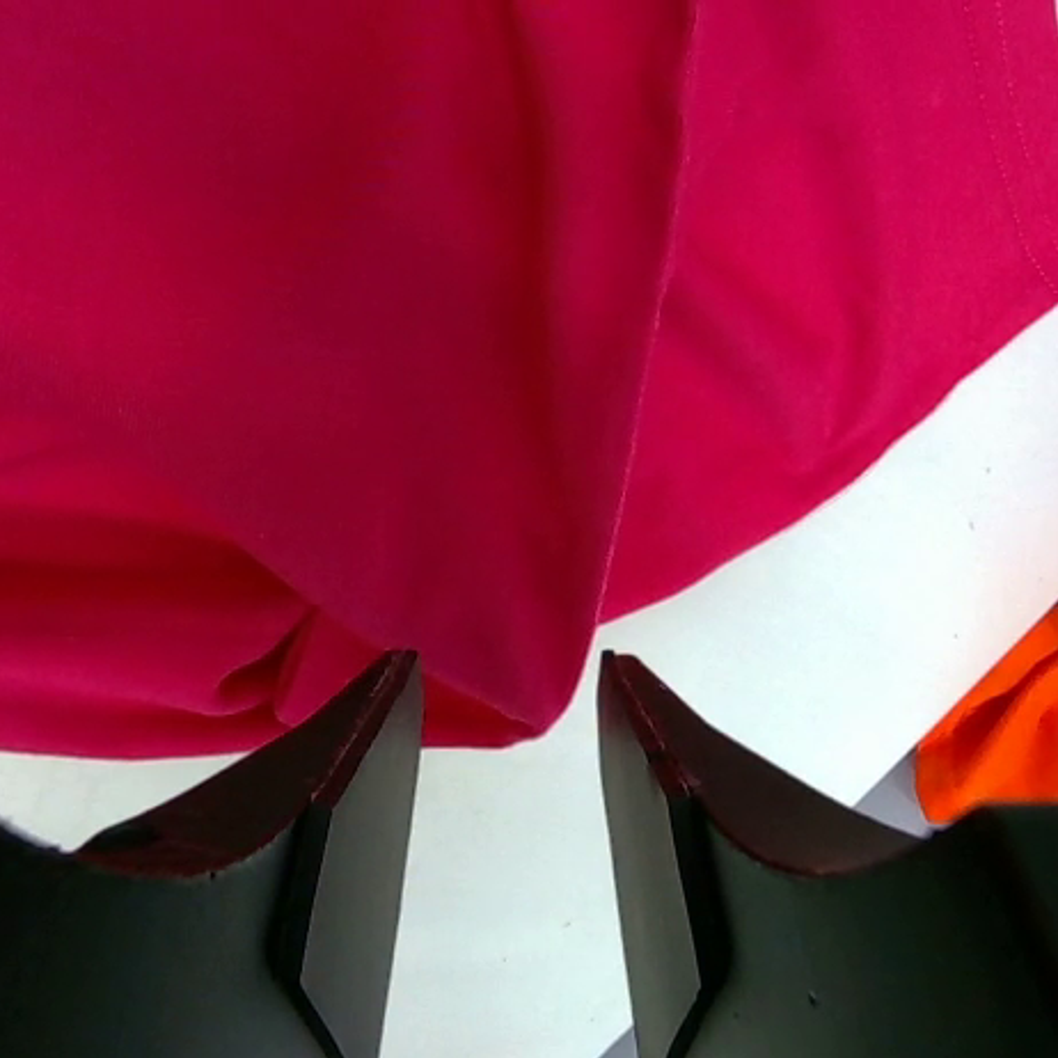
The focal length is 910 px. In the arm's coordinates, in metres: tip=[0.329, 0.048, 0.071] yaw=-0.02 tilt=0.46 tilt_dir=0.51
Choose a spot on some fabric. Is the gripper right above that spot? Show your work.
Fabric: at (246, 349)
Where the gripper would land: (415, 521)
Error right in the image ≈ -0.025 m
Error up in the image ≈ 0.038 m
Image right, in the arm's axes = (cos(yaw), sin(yaw)) = (cos(-0.02), sin(-0.02)) = (1.000, -0.020)
Image up, in the arm's axes = (-sin(yaw), cos(yaw)) = (0.020, 1.000)
Move = error right × image right + error up × image up = -0.025 × (1.000, -0.020) + 0.038 × (0.020, 1.000) = (-0.024, 0.038) m
New position = tip + move = (0.329, 0.048) + (-0.024, 0.038) = (0.305, 0.086) m
Distance to move = √((-0.024)² + 0.038²) = 0.045 m
Lined up (within 0.02 m)? 0.045 ≥ 0.02, so no
